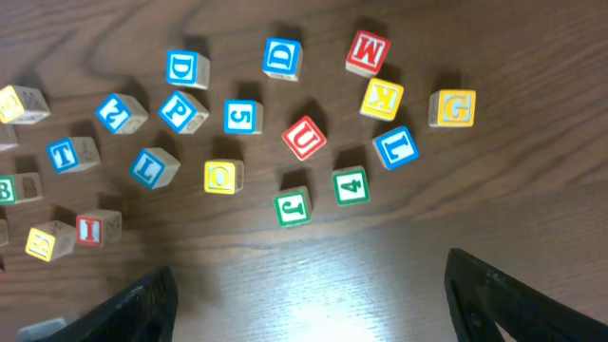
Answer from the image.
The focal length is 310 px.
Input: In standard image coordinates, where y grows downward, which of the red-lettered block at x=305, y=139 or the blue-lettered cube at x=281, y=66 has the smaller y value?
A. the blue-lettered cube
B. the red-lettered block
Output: A. the blue-lettered cube
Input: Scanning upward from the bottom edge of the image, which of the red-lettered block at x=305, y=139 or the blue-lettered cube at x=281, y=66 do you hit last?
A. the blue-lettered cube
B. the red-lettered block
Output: A. the blue-lettered cube
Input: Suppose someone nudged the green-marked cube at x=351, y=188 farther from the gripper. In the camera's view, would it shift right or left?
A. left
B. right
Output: B. right
